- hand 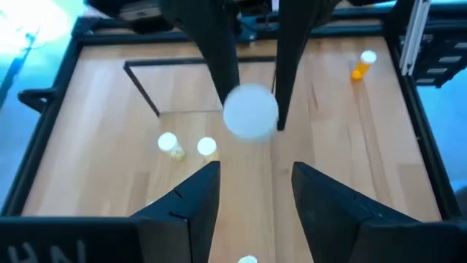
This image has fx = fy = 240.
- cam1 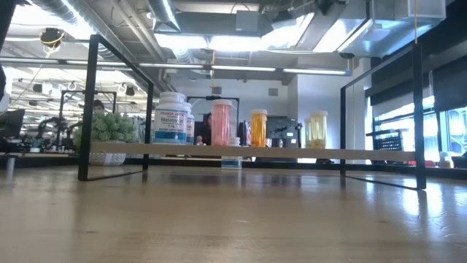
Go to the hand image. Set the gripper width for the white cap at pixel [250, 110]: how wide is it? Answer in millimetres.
27 mm or so.

